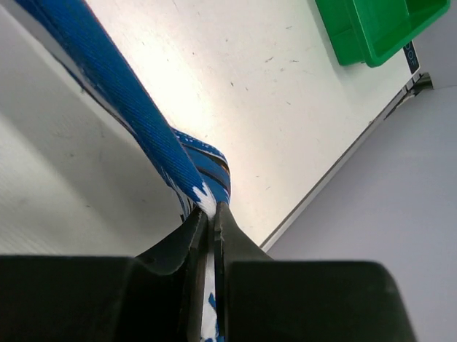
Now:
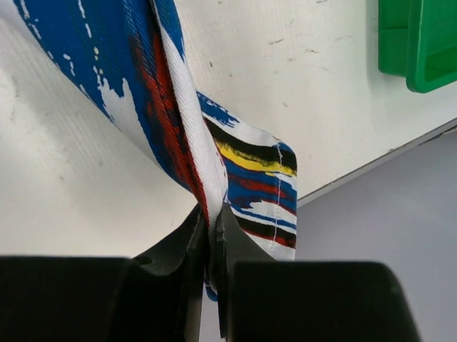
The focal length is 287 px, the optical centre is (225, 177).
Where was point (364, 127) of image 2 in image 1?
[345, 108]
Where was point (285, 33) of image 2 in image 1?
[273, 52]
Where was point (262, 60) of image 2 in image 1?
[264, 74]
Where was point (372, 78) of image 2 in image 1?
[337, 71]
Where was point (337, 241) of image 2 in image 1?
[367, 197]
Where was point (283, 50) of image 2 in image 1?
[275, 64]
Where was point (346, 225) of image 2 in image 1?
[366, 185]
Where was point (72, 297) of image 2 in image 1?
on the gripper
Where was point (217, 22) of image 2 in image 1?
[228, 54]
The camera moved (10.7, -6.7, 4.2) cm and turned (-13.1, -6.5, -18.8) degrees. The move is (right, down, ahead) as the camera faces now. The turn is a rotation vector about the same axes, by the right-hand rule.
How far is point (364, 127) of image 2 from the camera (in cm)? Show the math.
Same point in image 1: (345, 108)
Lens distortion: small
With the camera's turn undone = (345, 108) rotated by (13.1, 6.5, 18.8) degrees = (425, 83)
Parallax in x = 425 - 364 = 61 px
Pixels from centre = 425 - 225 = 200 px
Depth = (focal length × move right - pixels from centre × move ahead) / parallax = (287 × 10.7 - 200 × 4.2) / 61 = (3070.9 - 840) / 61 = 2230.9 / 61 = 36.6 cm
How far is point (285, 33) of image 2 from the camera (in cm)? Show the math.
Same point in image 1: (273, 52)
Lens distortion: small
With the camera's turn undone = (273, 52) rotated by (13.1, 6.5, 18.8) degrees = (373, -8)
Parallax in x = 373 - 285 = 88 px
Pixels from centre = 373 - 225 = 148 px
Depth = (focal length × move right - pixels from centre × move ahead) / parallax = (287 × 10.7 - 148 × 4.2) / 88 = (3070.9 - 621.6) / 88 = 2449.3 / 88 = 27.8 cm
